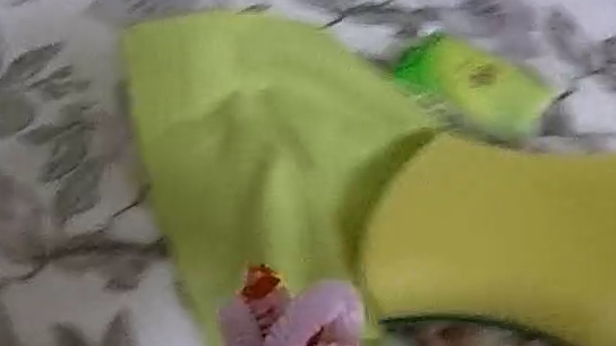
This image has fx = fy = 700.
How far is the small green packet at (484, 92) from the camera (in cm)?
30.5
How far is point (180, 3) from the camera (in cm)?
33.6
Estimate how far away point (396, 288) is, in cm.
23.0
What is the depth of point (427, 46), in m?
0.303
